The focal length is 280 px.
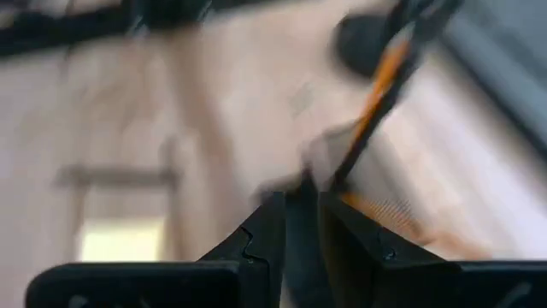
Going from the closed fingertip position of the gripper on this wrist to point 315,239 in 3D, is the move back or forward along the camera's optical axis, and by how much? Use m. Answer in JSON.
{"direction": "forward", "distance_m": 0.168}

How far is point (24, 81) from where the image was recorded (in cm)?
40.0

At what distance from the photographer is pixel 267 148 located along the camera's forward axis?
33.4 cm

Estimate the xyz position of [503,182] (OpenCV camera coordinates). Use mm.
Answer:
(249, 31, 303)

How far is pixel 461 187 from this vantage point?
0.30m

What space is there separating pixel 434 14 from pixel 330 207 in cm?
44.6

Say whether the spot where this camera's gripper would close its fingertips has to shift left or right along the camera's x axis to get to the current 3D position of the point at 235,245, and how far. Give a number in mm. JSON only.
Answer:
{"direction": "left", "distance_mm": 20}

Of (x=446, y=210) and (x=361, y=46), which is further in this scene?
(x=361, y=46)

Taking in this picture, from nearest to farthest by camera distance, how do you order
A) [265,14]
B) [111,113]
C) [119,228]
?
[119,228] < [111,113] < [265,14]

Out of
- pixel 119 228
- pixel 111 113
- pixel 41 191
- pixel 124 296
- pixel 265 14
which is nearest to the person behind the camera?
pixel 124 296

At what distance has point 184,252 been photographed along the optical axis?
0.28m

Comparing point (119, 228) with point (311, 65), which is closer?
point (119, 228)

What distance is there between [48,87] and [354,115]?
431mm

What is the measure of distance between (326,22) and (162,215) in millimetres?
376

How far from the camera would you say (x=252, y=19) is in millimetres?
455

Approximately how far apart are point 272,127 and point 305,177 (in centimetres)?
8.0

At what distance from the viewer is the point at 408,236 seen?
0.28 meters

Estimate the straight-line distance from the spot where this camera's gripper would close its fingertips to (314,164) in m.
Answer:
0.21

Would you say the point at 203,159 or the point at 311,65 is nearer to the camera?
the point at 203,159

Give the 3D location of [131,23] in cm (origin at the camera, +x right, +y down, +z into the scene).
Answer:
(-23.2, -20.7, 43.3)

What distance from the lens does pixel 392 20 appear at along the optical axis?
0.40 meters

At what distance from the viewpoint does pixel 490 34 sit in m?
0.42

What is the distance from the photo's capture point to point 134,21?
0.43m

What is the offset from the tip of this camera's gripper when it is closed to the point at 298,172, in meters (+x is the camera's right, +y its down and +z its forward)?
(0.013, 0.001, 0.208)

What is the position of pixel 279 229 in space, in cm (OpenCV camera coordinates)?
(0.0, 2.0, 7.4)

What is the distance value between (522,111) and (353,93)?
0.21m

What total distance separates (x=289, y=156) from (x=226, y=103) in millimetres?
116
